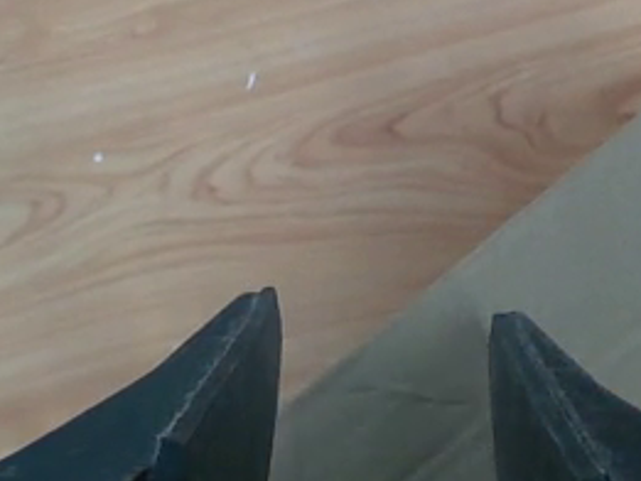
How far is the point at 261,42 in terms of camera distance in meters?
0.371

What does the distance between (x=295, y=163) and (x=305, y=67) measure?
3.9 centimetres

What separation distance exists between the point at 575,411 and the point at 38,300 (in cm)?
28.7

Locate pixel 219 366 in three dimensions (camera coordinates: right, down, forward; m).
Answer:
(-0.012, 0.015, 0.113)

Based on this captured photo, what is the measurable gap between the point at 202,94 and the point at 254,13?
0.126 ft

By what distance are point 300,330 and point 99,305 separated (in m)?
0.074

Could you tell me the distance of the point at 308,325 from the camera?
13.53 inches

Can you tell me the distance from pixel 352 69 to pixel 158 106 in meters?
0.075

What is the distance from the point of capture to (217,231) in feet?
1.165

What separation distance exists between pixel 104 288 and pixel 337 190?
9.2cm

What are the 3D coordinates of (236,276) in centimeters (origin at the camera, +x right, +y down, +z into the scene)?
(-3.0, 1.3, 35.0)

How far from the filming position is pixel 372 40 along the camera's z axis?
0.367 meters

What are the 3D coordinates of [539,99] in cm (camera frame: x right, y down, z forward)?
(8.2, -5.3, 35.6)

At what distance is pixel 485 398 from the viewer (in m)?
0.151

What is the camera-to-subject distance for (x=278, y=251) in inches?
13.83

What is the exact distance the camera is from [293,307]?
1.135 ft

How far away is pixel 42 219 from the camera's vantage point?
36.2cm

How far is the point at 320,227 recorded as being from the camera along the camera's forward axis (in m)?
0.352
